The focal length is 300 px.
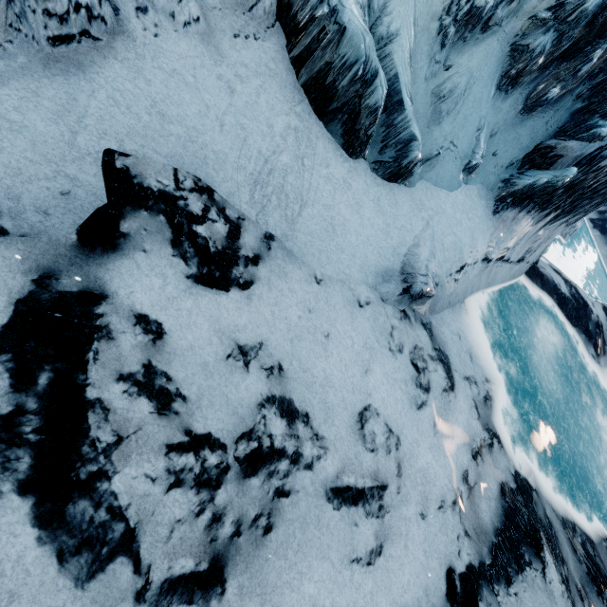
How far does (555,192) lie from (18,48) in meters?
13.7

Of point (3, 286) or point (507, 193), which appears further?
point (507, 193)

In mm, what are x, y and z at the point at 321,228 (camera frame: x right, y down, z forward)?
(398, -1625, 6539)

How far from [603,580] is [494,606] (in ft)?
20.5

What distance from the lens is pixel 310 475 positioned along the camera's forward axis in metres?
4.89

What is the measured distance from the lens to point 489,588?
20.1 feet

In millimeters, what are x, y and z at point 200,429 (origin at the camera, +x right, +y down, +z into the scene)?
(-1369, 1672, 4039)

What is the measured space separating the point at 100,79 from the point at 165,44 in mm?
1246

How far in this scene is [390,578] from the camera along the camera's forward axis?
5.27 m

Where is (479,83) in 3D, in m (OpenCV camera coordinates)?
(4.49, -5.60, 7.75)

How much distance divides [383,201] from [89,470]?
746 cm

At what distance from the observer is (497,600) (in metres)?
6.07

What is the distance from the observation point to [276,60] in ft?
19.1

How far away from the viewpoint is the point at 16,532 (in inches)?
115

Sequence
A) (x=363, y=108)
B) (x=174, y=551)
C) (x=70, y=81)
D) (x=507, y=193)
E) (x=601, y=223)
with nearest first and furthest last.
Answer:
(x=174, y=551)
(x=70, y=81)
(x=363, y=108)
(x=507, y=193)
(x=601, y=223)

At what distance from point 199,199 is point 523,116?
9.71 metres

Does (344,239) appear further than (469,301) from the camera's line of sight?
No

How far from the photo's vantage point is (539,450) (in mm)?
10695

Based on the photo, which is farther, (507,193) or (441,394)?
(507,193)

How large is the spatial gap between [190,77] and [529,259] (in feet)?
49.7

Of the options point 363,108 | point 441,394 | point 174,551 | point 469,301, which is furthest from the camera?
point 469,301

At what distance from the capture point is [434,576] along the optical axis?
576 centimetres

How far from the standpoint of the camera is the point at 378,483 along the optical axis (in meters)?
5.64
